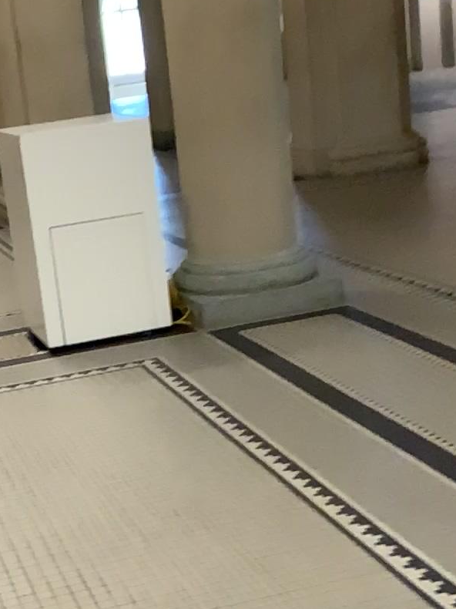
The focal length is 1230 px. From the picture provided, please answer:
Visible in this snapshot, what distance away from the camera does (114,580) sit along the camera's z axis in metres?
3.16

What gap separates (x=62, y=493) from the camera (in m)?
3.82

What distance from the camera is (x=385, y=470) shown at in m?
3.75

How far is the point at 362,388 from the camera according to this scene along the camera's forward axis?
4.54 metres

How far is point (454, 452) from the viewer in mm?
3824

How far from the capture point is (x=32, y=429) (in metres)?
4.50
